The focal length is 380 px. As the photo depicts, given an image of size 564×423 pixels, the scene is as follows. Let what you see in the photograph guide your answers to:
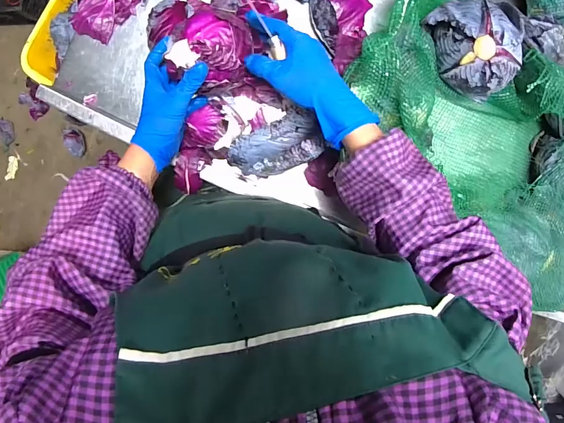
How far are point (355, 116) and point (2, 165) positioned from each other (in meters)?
1.444

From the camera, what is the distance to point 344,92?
1.270ft

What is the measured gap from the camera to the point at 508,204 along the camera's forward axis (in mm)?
490

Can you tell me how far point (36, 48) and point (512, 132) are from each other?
4.101 ft

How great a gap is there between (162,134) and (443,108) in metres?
0.408

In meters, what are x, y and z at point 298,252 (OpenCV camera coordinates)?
(0.011, 0.028, 0.261)

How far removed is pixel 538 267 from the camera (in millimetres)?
463

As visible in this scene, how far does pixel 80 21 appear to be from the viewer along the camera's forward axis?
0.451 metres

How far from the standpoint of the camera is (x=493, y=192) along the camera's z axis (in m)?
0.497

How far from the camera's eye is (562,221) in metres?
0.485

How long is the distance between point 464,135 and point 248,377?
51.8 cm

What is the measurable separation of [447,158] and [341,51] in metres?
0.228

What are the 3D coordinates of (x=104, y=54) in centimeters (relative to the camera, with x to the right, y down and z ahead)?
(-26.4, -22.7, 48.7)

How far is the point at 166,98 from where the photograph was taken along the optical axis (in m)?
0.409

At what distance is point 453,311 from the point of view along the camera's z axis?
227 millimetres

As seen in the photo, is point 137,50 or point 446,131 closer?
point 137,50

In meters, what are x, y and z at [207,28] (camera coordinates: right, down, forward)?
(-0.084, -0.206, 0.392)

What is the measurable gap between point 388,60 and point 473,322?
1.103 feet

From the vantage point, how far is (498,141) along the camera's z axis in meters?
0.553
